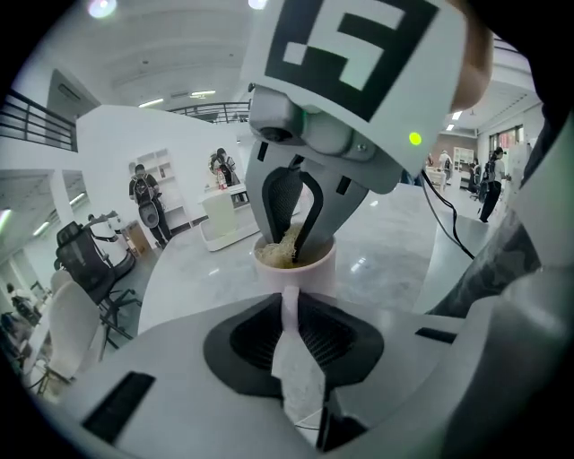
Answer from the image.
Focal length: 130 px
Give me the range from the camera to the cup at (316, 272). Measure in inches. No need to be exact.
4 inches
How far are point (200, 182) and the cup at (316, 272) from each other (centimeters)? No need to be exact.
338 centimeters
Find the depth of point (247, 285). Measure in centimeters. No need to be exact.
20 centimeters
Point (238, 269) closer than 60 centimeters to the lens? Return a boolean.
True
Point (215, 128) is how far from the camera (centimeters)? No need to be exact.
254 centimeters
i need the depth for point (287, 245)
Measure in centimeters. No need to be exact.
14 centimeters
